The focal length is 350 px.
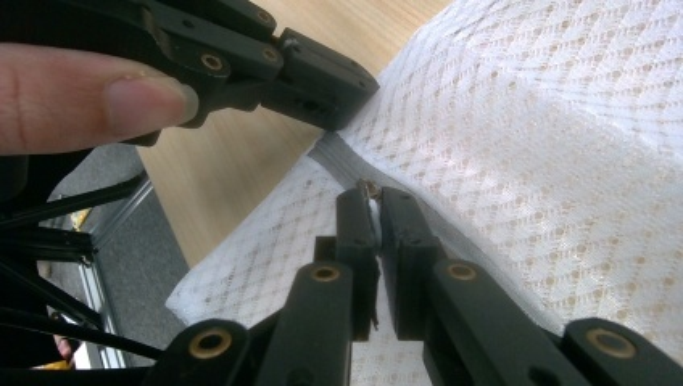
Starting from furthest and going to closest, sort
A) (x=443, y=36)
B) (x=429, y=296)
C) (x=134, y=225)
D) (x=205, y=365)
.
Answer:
(x=134, y=225) > (x=443, y=36) > (x=429, y=296) > (x=205, y=365)

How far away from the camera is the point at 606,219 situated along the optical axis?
0.10 metres

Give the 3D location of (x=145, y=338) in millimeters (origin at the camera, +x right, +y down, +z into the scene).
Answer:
(-523, 390, 933)

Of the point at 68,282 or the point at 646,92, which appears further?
the point at 68,282

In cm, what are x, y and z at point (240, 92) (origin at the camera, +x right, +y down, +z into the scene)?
(-2.9, -3.0, 10.3)

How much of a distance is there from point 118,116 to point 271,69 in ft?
0.14

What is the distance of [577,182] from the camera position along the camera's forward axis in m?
0.10

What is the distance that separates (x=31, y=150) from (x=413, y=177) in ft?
0.35

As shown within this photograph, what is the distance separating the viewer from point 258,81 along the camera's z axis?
0.10 meters

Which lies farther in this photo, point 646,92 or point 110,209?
point 110,209

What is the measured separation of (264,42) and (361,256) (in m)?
0.08

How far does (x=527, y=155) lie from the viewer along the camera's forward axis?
4.44 inches

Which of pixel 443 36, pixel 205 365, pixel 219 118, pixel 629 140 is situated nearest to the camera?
pixel 205 365

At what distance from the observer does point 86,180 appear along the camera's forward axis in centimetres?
120.5

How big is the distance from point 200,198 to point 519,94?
0.478ft

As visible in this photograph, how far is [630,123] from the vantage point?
10.2 cm

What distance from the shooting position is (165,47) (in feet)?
0.27

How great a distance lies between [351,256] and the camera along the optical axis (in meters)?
0.08

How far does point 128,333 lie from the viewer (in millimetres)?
962

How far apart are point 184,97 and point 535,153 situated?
105mm

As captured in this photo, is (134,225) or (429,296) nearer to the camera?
(429,296)

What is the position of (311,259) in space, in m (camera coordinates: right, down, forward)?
(-0.011, 0.025, 0.133)

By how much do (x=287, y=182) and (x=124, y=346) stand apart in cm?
30.7
